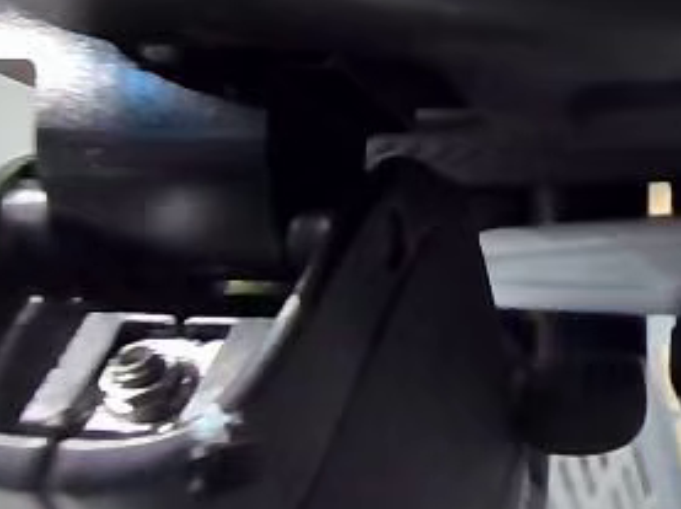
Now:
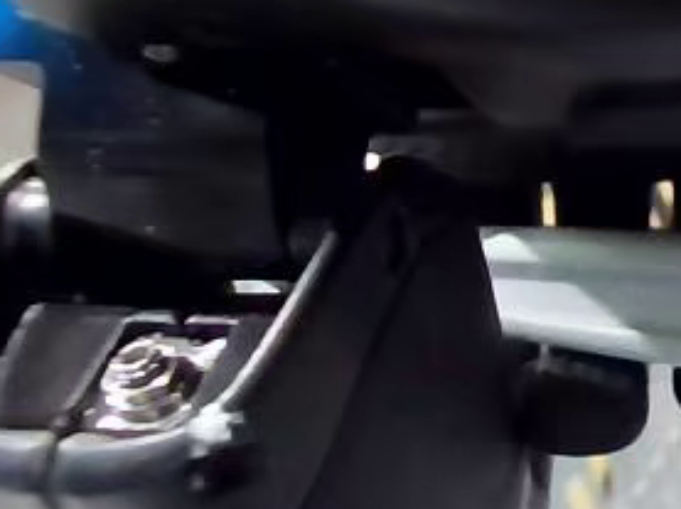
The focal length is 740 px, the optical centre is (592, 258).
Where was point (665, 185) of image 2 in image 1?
moved
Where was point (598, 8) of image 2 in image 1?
on the gripper
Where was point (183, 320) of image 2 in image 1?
on the gripper
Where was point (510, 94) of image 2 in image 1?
on the gripper
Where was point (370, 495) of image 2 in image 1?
on the gripper
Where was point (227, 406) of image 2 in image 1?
on the gripper
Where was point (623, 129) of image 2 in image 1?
on the gripper
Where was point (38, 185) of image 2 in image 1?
on the gripper
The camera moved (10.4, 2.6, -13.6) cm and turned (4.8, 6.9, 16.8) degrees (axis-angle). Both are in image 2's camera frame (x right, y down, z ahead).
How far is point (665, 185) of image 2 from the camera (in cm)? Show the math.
Same point in image 1: it moved, so can't triangulate
Depth by eye ≈ 9.9 cm
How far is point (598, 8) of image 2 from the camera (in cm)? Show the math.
Same point in image 1: it moves with the camera, so can't triangulate
Depth by eye ≈ 5.2 cm
